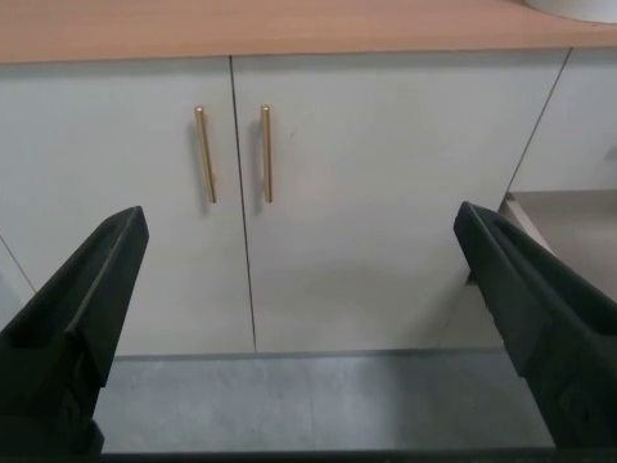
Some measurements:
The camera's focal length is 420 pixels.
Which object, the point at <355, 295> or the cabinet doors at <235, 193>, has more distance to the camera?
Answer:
The point at <355, 295>.
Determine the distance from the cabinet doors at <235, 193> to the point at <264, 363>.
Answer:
~0.566 m.
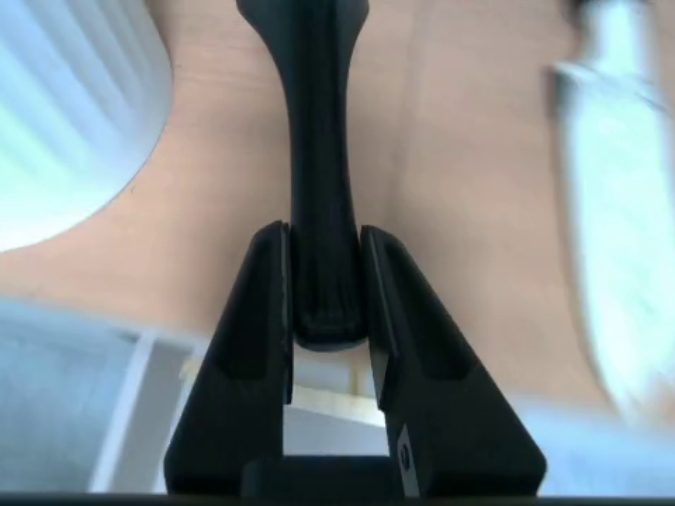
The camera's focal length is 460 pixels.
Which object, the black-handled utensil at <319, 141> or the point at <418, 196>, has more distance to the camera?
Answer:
The point at <418, 196>.
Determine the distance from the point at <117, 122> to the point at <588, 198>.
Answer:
~0.245 m.
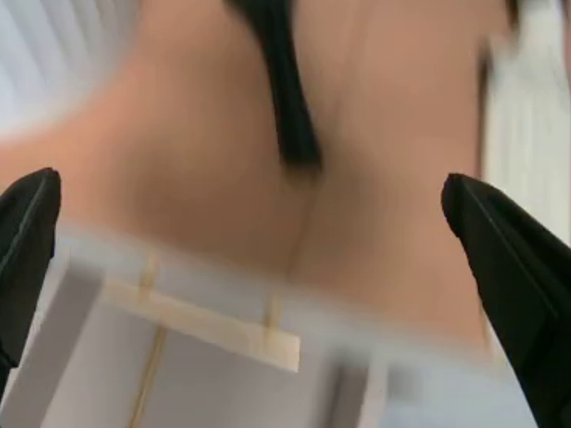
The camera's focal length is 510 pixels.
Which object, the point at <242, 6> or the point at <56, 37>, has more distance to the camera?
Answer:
The point at <242, 6>.
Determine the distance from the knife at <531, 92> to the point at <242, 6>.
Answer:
~0.192 m.
